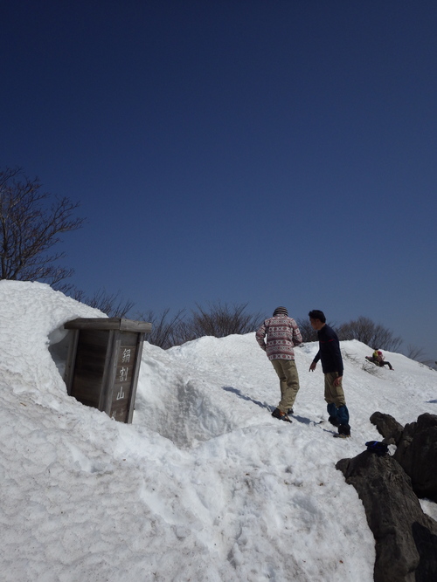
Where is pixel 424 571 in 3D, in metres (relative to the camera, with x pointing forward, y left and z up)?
(3.07, -1.64, -2.23)

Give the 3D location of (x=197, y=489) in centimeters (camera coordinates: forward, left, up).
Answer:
(337, 19, -173)

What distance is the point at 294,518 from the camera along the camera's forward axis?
3.30 meters

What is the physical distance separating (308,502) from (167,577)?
1.53 metres

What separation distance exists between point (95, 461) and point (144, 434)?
809mm

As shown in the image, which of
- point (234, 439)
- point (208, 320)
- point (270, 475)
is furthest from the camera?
point (208, 320)

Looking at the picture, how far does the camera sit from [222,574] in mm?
2617

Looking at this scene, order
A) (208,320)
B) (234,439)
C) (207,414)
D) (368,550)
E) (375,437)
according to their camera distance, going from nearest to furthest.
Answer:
1. (368,550)
2. (234,439)
3. (207,414)
4. (375,437)
5. (208,320)

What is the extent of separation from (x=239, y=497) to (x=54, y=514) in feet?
5.23

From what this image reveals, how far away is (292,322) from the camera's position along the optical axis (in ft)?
21.1

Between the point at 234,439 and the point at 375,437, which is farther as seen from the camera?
the point at 375,437

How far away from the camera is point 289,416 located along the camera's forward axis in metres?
6.64

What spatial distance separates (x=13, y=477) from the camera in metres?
2.63

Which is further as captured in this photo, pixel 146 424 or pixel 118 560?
pixel 146 424

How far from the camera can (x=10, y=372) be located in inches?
160

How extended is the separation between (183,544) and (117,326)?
8.40ft

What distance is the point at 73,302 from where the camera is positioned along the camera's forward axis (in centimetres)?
604

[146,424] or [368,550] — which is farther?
[146,424]

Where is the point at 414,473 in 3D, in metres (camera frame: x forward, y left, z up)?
(4.30, -2.19, -2.04)

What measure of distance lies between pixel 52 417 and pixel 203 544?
1778 millimetres

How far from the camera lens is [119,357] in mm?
4863

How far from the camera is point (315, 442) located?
4477mm

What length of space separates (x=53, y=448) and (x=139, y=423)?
107 inches
